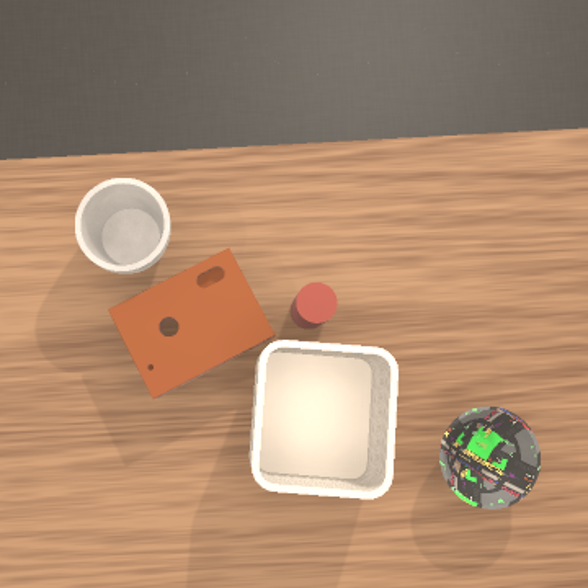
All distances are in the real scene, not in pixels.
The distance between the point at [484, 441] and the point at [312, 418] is 153 millimeters.
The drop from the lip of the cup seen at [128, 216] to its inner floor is 55 millimeters.
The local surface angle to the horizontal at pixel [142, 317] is 0°.
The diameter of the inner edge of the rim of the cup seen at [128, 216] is 71 millimeters.
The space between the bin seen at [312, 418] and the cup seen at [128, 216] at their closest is 119 millimeters.
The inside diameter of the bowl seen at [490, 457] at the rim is 79 millimeters.
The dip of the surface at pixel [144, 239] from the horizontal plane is 0°.
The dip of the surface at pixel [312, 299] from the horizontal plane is 0°.
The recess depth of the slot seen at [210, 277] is 8 millimeters.
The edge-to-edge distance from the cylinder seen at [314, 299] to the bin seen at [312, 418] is 17 millimeters.
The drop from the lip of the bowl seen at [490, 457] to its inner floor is 35 millimeters.
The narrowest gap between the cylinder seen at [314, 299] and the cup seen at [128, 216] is 118 millimeters.
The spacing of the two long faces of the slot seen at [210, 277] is 13 millimeters.
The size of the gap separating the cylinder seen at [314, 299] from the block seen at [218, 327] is 23 millimeters.
